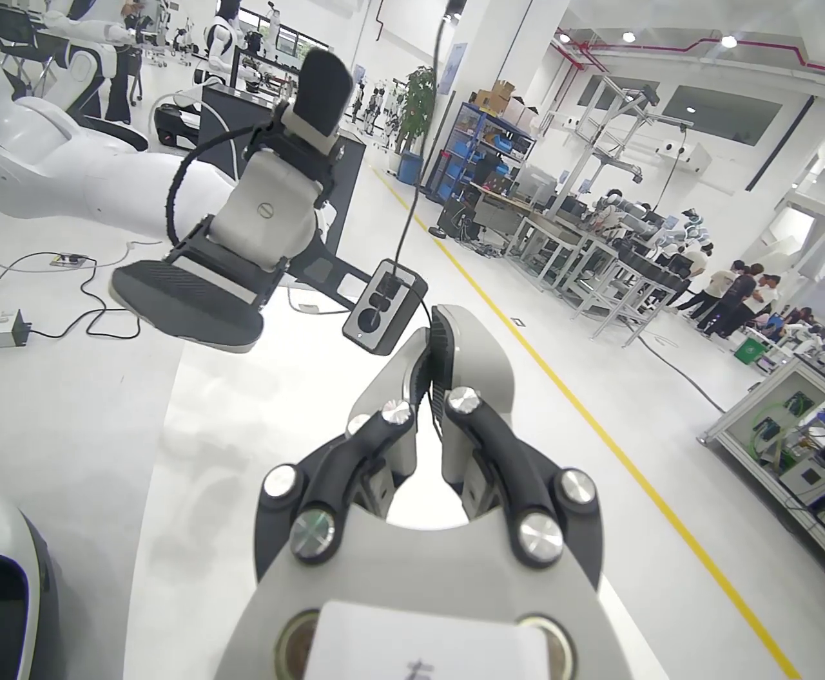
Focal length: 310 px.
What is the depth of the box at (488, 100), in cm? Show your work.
Actual size ~ 47.8 cm
Edges: (477, 95), (505, 109)
Apparent size = sqrt((505 - 477)**2 + (109 - 95)**2) = 31 px
Depth = focal length * actual size / apparent size = 310 * 47.8 / 31 = 478.0 cm
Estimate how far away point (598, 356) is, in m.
3.048
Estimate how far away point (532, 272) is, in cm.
462.1
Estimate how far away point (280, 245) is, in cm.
17.7
